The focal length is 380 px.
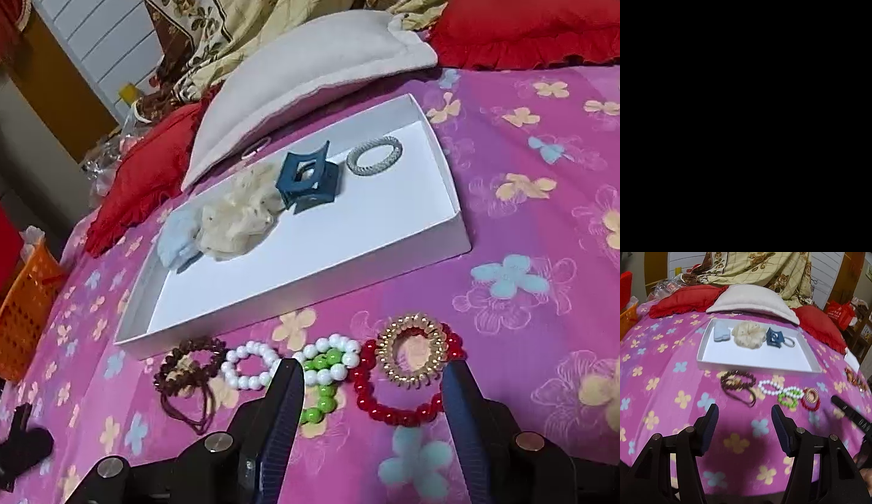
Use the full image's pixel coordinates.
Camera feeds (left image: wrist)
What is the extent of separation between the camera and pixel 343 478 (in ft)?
0.560

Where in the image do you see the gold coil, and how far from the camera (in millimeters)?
(413, 345), 205 millimeters

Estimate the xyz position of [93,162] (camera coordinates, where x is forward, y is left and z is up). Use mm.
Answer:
(958, 645, 266)

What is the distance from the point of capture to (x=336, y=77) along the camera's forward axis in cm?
46.2

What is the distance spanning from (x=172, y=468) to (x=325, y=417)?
0.145 meters

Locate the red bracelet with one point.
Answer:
(400, 415)

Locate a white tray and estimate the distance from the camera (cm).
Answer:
(455, 232), 21.5 cm

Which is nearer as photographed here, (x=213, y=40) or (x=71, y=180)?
(x=213, y=40)

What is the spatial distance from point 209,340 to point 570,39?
1.610 feet

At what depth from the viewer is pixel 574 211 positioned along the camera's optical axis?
19.8 centimetres

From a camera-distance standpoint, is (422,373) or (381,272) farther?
(381,272)

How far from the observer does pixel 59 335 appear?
557mm

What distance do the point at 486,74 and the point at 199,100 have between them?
0.816 metres

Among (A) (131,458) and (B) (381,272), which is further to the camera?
(A) (131,458)

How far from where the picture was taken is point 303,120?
1.795 ft

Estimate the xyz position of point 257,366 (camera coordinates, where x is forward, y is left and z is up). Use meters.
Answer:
(0.260, 0.039, -0.081)

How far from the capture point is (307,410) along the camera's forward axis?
0.679 feet

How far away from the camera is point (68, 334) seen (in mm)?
534

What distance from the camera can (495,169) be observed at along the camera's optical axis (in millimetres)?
262

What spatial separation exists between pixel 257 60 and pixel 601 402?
0.616 metres
